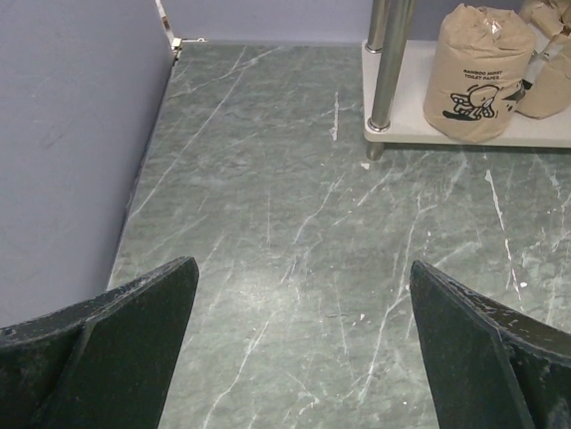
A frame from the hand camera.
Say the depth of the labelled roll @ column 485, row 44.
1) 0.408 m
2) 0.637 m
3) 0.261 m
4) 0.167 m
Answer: 1) 0.408 m
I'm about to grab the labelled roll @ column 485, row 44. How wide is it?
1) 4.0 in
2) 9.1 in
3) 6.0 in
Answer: 1) 4.0 in
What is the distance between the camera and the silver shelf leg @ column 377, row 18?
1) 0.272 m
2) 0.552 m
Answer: 2) 0.552 m
